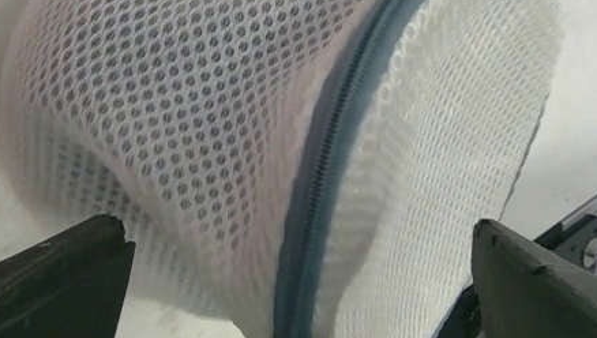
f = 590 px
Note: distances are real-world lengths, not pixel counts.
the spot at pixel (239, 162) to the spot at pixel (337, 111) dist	0.035 m
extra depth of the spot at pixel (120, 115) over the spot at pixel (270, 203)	0.024 m
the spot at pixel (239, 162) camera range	0.152 m
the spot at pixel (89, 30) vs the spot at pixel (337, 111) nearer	the spot at pixel (337, 111)
